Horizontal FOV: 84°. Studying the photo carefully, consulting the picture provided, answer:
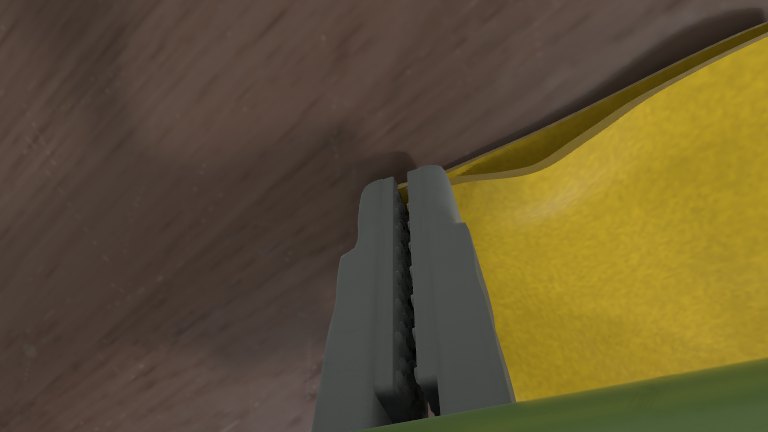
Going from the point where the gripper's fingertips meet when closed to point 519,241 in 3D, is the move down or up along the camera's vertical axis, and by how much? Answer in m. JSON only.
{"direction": "down", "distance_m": 0.022}

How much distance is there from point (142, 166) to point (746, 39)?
18.6cm

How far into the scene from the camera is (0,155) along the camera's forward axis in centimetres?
15.7

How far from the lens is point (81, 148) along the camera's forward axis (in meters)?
0.152

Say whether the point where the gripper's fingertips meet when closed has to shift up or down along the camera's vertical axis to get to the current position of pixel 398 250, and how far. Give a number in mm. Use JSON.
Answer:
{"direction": "down", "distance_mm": 22}

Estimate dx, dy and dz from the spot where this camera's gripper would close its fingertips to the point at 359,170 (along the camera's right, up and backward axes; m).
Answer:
(-0.017, 0.001, 0.005)

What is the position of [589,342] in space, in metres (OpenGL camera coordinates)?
(0.063, -0.039, -0.132)

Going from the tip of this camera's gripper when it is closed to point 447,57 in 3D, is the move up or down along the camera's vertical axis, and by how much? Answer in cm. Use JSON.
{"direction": "up", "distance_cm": 3.3}

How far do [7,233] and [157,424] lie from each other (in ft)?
0.316

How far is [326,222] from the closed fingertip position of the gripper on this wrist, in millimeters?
33

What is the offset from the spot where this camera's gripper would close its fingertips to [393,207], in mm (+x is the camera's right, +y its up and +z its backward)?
(-6, -12, 35)

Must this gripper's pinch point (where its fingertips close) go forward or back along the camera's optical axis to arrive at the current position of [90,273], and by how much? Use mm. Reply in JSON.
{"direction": "forward", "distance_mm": 19}

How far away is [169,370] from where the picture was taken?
171 mm

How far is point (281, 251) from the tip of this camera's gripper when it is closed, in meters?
0.053

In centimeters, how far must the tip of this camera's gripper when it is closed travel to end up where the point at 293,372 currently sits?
8.8

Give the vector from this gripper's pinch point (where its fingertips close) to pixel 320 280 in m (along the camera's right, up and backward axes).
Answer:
(-0.031, -0.037, -0.007)

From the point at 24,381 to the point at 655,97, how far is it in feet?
0.842

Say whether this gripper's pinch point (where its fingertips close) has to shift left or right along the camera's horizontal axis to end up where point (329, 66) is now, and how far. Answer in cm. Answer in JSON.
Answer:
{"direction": "left", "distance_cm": 2.6}

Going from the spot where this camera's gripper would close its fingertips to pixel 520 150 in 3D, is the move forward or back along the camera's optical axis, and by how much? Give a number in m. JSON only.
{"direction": "back", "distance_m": 0.019}

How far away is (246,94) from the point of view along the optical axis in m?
0.139
